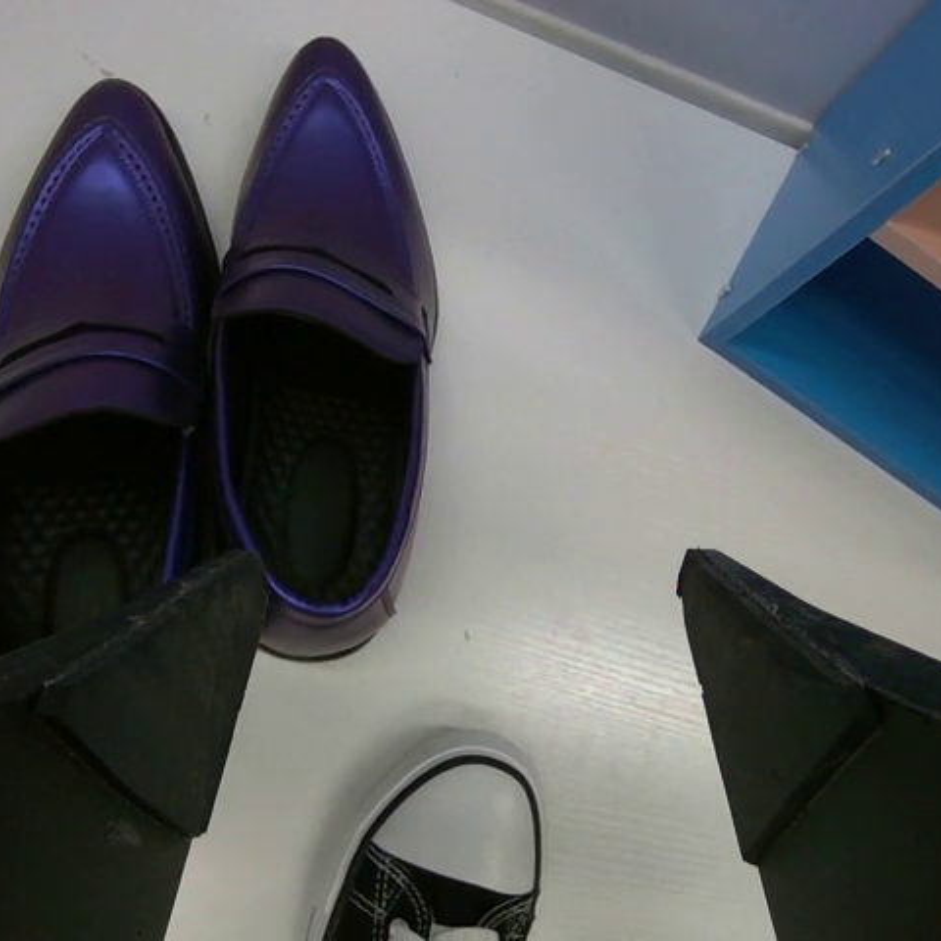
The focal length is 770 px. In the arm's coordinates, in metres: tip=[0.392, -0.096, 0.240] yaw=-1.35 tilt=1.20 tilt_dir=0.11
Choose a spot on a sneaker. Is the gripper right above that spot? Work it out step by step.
Sneaker: pixel (442, 861)
Spot straight below the gripper: (362, 652)
Offset right in the picture ~ 0.032 m
Offset up in the picture ~ -0.085 m
Picture right, in the arm's axes = (cos(yaw), sin(yaw)) = (cos(-1.35), sin(-1.35)) = (0.219, -0.976)
Picture up, in the arm's axes = (-sin(yaw), cos(yaw)) = (0.976, 0.219)
Move = offset right * picture right + offset up * picture up = 0.032 * (0.219, -0.976) + (-0.085) * (0.976, 0.219) = (-0.076, -0.050) m
New position = tip + move = (0.392, -0.096) + (-0.076, -0.050) = (0.316, -0.146) m
Length of the move = sqrt((-0.076)**2 + (-0.050)**2) = 0.091 m
Lined up (within 0.02 m)? 0.091 >= 0.02, so no
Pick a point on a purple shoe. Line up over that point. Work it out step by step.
Purple shoe: pixel (324, 314)
Spot straight below the gripper: (362, 652)
Offset right in the picture ~ -0.029 m
Offset up in the picture ~ 0.119 m
Picture right, in the arm's axes = (cos(yaw), sin(yaw)) = (cos(-1.35), sin(-1.35)) = (0.219, -0.976)
Picture up, in the arm's axes = (-sin(yaw), cos(yaw)) = (0.976, 0.219)
Move = offset right * picture right + offset up * picture up = -0.029 * (0.219, -0.976) + 0.119 * (0.976, 0.219) = (0.110, 0.054) m
New position = tip + move = (0.392, -0.096) + (0.110, 0.054) = (0.502, -0.042) m
Length of the move = sqrt(0.110**2 + 0.054**2) = 0.123 m
Lined up to begin with (within 0.02 m)? 0.123 >= 0.02, so no
